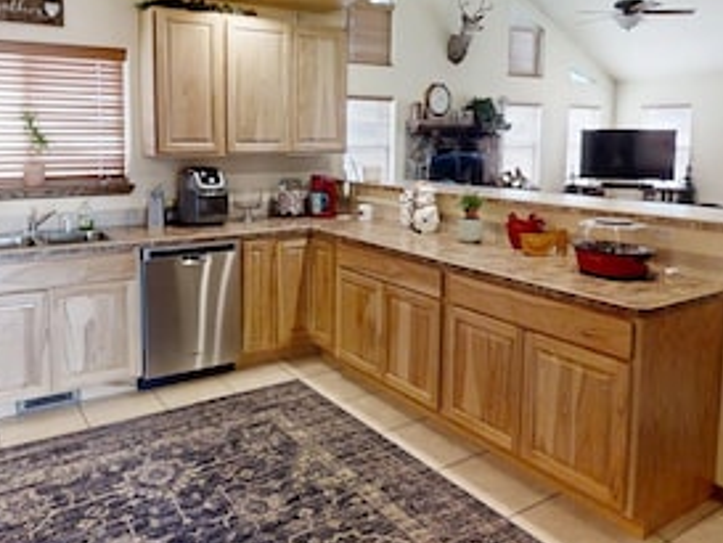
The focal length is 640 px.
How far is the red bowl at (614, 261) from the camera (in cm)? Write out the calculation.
Edges: (574, 257), (651, 265)
Actual size ≈ 33.0 cm
Size in pixels = √((651 − 574)² + (265 − 257)²) = 77 px
Distance = focal length × actual size ÷ size in pixels = 640 × 33.0 ÷ 77 = 274.3 cm
